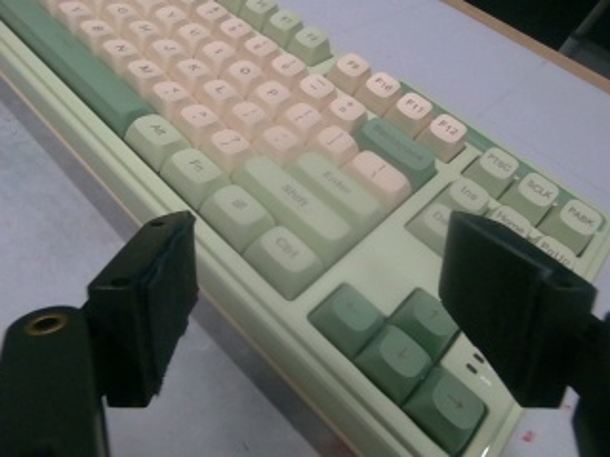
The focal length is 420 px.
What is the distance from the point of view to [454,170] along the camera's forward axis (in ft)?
0.62

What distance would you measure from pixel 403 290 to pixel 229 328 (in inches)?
2.45

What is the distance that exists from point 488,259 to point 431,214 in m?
0.07

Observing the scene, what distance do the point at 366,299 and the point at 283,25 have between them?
0.514 ft

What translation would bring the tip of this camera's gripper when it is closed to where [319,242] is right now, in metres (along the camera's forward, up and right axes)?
(0.031, 0.002, 0.001)

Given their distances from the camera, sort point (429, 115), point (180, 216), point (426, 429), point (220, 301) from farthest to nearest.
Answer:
1. point (429, 115)
2. point (220, 301)
3. point (426, 429)
4. point (180, 216)

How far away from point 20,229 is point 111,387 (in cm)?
11.0

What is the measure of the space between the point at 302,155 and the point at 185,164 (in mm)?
48

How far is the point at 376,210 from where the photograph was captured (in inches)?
6.19

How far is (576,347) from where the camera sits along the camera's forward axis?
7.3cm

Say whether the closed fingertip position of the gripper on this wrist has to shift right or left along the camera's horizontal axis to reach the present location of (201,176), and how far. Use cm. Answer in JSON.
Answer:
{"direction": "left", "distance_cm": 4.1}

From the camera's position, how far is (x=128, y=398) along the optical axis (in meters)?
0.07

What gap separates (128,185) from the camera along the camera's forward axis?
15.0 centimetres

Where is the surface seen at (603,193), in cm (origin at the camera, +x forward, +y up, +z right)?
(26.1, 2.2, 18.3)

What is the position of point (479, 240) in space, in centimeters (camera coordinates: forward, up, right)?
(9.1, -0.3, 3.7)

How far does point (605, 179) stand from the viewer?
27.2cm

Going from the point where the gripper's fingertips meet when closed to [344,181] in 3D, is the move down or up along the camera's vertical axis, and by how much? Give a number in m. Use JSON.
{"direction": "up", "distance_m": 0.025}

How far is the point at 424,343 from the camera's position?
0.433 ft

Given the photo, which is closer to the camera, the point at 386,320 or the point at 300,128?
the point at 386,320

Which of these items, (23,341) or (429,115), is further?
(429,115)

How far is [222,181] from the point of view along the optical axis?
15.1 centimetres

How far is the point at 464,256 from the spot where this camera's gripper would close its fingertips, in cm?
3.6

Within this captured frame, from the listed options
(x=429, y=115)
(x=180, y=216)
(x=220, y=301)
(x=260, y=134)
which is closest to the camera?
(x=180, y=216)

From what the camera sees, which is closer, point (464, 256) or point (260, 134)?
point (464, 256)

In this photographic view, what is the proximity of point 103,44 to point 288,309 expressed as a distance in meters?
0.15

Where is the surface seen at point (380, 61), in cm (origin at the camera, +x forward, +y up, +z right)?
(29.9, 12.0, 5.4)

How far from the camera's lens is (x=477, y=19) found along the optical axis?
0.40 m
